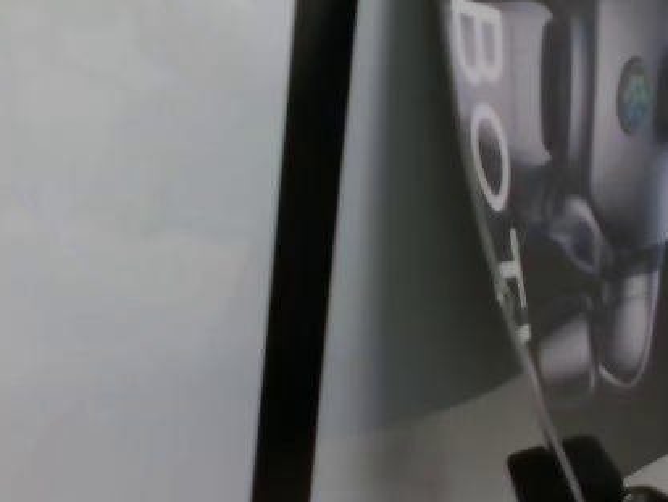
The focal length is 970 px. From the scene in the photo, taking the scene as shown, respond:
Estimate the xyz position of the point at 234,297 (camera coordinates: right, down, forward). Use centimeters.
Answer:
(-1.6, 0.8, 15.8)

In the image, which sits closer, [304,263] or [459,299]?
[304,263]

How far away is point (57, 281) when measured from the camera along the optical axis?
0.14 m

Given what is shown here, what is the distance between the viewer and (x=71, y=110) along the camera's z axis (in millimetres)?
134

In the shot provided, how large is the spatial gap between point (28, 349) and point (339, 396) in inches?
2.57

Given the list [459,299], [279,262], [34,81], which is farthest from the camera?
[459,299]

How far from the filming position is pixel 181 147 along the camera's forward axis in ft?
0.48

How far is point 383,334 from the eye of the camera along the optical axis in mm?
187

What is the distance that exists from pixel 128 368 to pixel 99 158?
32 mm

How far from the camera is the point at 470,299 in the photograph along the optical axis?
8.09 inches

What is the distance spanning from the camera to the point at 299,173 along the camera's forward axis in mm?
165

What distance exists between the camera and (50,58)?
131 millimetres

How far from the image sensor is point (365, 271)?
181 mm

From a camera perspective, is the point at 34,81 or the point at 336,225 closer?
the point at 34,81

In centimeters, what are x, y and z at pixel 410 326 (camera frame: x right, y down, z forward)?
(1.5, 1.5, 19.2)

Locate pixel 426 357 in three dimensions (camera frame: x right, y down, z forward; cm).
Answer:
(1.9, 2.2, 19.8)

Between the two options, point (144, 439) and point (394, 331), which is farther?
point (394, 331)

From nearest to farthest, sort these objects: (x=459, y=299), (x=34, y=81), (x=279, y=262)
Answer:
(x=34, y=81)
(x=279, y=262)
(x=459, y=299)

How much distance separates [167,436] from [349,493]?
49mm

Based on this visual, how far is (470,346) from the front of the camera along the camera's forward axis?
20.8cm

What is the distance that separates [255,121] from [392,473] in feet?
0.26

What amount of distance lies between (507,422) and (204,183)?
105 mm
